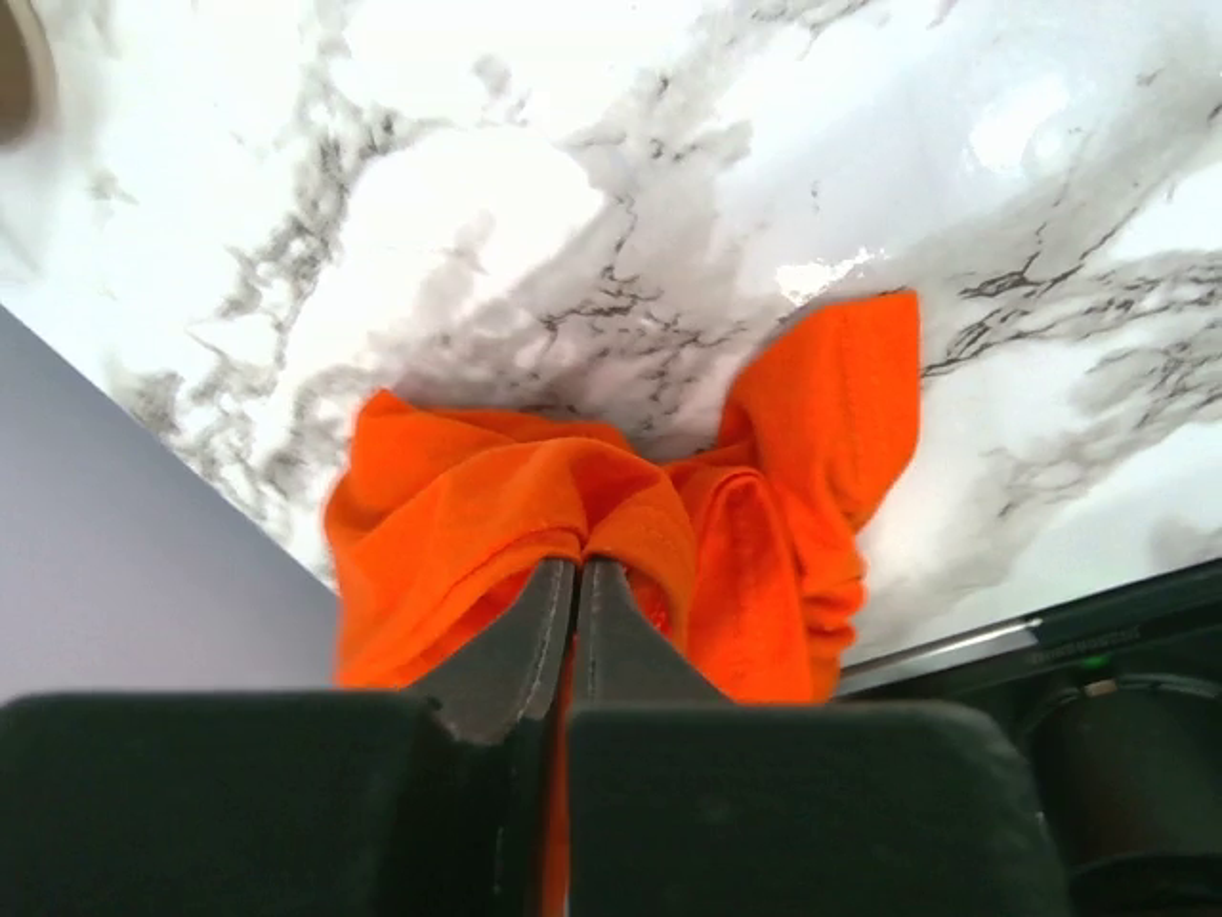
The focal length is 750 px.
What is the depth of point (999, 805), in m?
0.030
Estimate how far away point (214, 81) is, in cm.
20.0
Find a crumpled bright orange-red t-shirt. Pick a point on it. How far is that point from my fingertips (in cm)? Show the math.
Where the fingertips would meet: at (583, 562), depth: about 14.9 cm
Crumpled bright orange-red t-shirt: at (802, 480), depth: about 19.4 cm
Forward = object depth - fingertip depth = 19.4 - 14.9 = 4.5 cm
Right of the fingertips: about 5.5 cm
Down from the fingertips: about -1.5 cm
Straight-line distance = sqrt(forward^2 + right^2 + down^2) = sqrt(4.5^2 + 5.5^2 + (-1.5)^2) = 7.3 cm
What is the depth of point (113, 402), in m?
0.298
